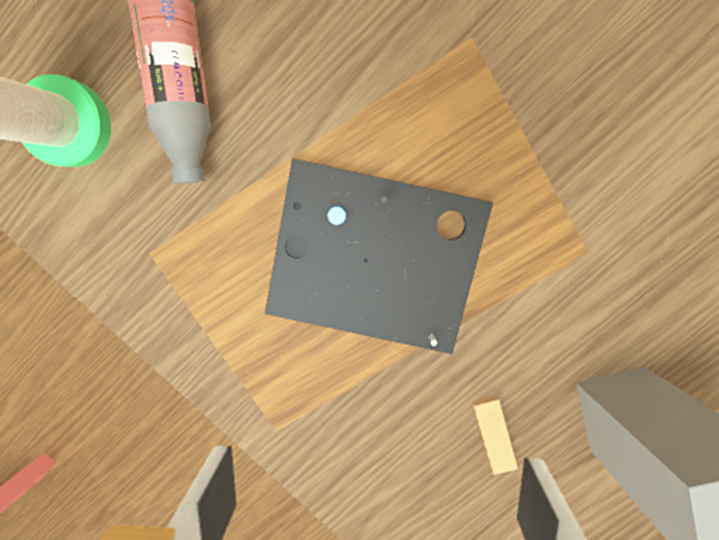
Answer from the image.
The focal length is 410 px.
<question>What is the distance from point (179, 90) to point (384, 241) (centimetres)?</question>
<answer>roughly 24.3 cm</answer>
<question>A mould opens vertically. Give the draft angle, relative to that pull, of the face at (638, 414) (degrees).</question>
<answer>roughly 0°</answer>
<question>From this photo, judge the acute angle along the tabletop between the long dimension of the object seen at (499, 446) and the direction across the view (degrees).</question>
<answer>roughly 73°</answer>
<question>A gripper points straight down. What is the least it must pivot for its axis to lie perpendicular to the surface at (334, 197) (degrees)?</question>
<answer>roughly 0°</answer>
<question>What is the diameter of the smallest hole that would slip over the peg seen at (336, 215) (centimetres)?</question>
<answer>roughly 1.8 cm</answer>
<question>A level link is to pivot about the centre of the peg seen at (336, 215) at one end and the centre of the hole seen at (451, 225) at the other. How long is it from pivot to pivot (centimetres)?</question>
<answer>roughly 12.2 cm</answer>
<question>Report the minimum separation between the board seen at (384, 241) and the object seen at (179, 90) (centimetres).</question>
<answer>roughly 8.3 cm</answer>
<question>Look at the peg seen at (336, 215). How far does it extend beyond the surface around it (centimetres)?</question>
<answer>roughly 0.8 cm</answer>
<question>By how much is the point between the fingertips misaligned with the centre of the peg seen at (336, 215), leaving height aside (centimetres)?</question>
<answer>roughly 7.3 cm</answer>
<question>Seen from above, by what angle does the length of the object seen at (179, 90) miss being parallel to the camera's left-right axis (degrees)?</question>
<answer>roughly 85°</answer>
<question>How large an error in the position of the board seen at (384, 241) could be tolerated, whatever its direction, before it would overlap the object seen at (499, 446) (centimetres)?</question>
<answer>roughly 6.9 cm</answer>
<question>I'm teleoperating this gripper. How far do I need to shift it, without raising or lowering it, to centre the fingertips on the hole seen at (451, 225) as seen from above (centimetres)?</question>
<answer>roughly 9.7 cm</answer>
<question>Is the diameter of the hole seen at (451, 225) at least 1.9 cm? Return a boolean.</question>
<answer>true</answer>
